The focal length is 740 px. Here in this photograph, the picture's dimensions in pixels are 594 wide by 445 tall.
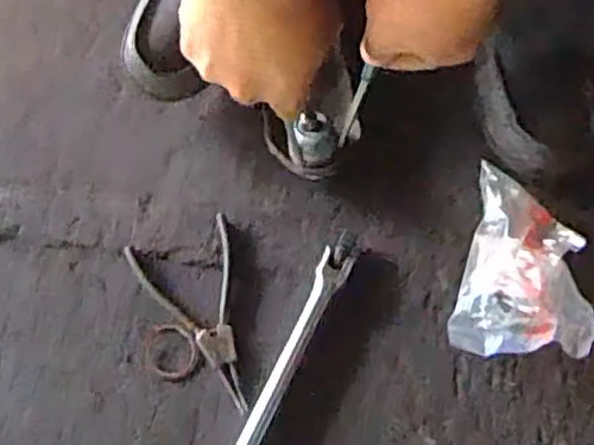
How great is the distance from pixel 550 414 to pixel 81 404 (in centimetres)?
38.2

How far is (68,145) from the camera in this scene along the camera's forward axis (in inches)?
26.99

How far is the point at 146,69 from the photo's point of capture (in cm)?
64.6

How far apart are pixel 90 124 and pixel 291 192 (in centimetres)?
20.7

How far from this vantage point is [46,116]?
2.286 feet

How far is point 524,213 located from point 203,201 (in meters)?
0.28

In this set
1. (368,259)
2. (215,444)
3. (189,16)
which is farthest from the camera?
(368,259)

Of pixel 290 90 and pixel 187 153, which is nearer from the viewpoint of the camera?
pixel 290 90

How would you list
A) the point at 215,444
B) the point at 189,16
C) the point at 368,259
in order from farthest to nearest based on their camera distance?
the point at 368,259
the point at 215,444
the point at 189,16

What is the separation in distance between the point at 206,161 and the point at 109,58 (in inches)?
6.15

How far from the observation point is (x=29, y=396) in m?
0.59

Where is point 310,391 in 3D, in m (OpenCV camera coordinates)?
(0.010, 0.139, 0.607)

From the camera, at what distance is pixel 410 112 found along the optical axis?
0.71 m

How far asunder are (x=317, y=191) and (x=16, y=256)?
279mm

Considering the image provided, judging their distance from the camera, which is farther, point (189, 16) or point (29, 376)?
point (29, 376)

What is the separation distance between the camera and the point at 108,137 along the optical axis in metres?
0.69

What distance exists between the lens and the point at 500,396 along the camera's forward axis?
0.61 meters

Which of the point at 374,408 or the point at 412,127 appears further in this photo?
the point at 412,127

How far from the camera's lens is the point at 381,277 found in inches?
25.83

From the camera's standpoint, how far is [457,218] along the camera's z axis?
0.67 meters

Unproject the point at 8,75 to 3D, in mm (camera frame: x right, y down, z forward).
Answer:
(-287, -147, 713)

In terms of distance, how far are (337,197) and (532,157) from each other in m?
0.17

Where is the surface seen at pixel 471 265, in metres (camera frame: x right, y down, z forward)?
(0.146, 0.037, 0.642)
